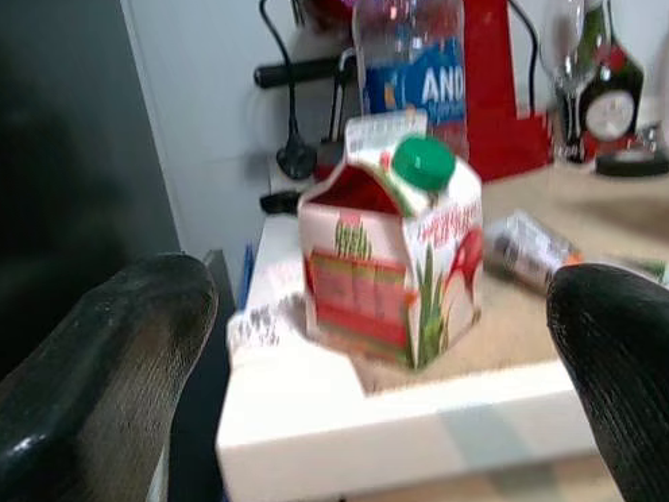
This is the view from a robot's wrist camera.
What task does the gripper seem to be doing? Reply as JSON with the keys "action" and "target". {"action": "reaching to grasp", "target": "carton"}
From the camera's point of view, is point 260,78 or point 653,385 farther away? Point 260,78
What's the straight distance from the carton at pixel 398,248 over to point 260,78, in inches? 18.1 in
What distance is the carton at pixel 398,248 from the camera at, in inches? 8.8 in
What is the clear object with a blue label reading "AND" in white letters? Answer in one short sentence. It is a clear plastic bottle.
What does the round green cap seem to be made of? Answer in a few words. Green plastic
